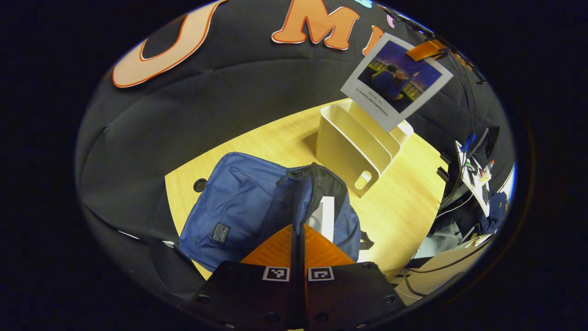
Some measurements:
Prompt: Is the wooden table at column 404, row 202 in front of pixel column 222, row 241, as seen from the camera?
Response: no

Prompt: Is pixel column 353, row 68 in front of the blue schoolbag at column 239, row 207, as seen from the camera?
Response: no

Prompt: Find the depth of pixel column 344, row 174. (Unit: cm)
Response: 40.9 cm, roughly.

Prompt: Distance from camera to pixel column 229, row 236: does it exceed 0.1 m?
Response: yes

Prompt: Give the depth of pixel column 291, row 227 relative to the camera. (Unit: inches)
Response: Depth: 5.2 in.

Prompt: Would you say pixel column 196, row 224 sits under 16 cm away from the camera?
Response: no

